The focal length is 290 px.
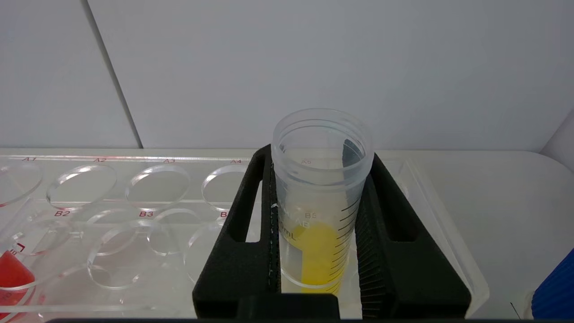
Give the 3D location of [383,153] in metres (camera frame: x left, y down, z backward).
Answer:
(-0.092, -0.012, -0.286)

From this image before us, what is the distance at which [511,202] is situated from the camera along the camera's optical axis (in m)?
0.24

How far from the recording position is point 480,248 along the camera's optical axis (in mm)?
206

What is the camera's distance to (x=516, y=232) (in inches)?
8.59

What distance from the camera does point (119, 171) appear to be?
0.25 meters

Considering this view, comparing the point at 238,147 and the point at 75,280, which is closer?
the point at 75,280

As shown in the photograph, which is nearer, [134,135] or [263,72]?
[263,72]

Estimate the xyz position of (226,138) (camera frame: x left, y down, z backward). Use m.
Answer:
(0.059, -0.025, -0.274)

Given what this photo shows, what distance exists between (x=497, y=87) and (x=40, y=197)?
0.39 meters

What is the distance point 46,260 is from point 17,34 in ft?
0.53

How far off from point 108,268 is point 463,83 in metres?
0.30

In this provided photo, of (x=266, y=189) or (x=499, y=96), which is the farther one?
(x=499, y=96)

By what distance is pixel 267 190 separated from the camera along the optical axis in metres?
0.10

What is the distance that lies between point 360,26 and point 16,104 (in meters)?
0.29

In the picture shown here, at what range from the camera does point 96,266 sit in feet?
0.58

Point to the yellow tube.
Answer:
[320,202]

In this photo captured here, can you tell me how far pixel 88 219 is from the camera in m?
0.21

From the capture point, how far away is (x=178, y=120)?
0.854 ft
